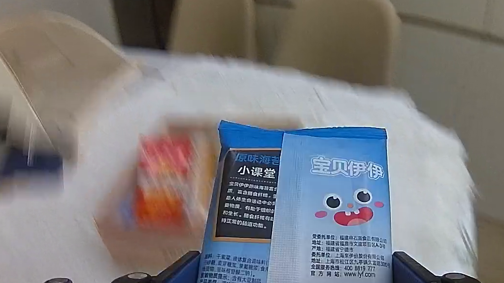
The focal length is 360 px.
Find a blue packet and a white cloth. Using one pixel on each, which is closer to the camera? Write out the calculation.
Blue packet: at (296, 269), depth ≈ 12.2 cm
White cloth: at (18, 241), depth ≈ 39.2 cm
Depths: 12.2 < 39.2
Closer: blue packet
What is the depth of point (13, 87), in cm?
48.3
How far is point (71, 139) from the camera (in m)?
0.554
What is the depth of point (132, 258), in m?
0.362
